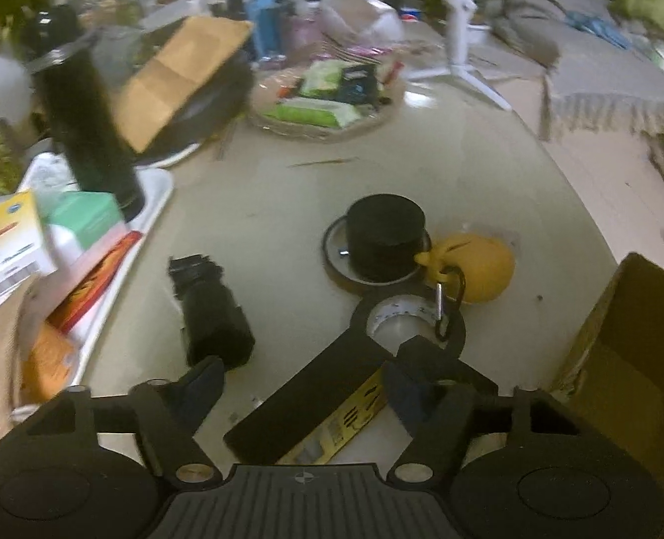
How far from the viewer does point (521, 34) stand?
1.29 metres

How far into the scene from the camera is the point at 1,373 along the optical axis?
0.467ft

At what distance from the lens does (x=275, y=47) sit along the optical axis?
0.63 m

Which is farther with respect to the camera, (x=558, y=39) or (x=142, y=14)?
(x=558, y=39)

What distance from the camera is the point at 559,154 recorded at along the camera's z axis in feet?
3.97

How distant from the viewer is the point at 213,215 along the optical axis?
0.35 m

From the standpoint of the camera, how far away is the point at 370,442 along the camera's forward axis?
195 millimetres

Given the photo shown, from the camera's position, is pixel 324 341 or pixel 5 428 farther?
pixel 324 341

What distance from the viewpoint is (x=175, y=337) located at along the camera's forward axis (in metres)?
0.25

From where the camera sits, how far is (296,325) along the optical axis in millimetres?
255

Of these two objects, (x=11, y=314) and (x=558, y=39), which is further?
(x=558, y=39)

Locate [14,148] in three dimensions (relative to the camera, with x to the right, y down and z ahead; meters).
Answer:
(-0.359, -0.144, 0.289)

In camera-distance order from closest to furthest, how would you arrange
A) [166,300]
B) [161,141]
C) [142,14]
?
[166,300]
[161,141]
[142,14]

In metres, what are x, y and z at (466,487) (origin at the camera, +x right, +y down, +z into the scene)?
(0.025, 0.038, 0.055)

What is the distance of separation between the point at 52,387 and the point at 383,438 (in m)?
0.22

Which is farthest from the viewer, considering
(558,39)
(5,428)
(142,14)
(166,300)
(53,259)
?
(558,39)

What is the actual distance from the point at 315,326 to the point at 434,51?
1.960 feet

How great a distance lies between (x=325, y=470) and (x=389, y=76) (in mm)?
555

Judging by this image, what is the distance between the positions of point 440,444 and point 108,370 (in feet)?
0.83

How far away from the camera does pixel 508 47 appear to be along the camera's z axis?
4.373 ft

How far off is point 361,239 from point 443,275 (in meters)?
0.06

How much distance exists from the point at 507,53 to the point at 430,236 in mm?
1474

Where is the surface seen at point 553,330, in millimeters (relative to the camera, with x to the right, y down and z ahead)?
(163, 43, 233)
